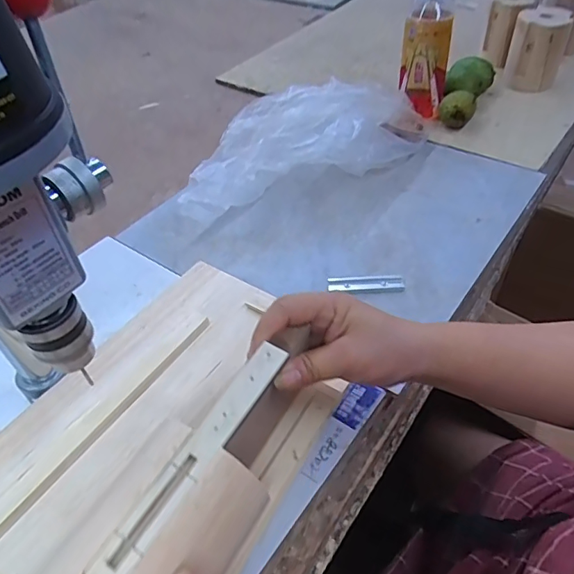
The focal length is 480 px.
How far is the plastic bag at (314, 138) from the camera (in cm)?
62.6
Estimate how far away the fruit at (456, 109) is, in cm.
71.8
